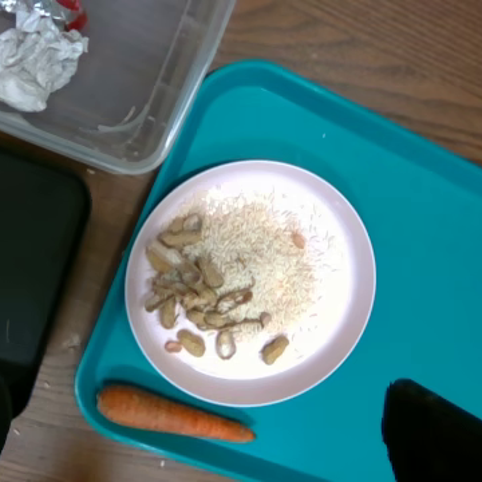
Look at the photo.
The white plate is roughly 18.6 centimeters across.
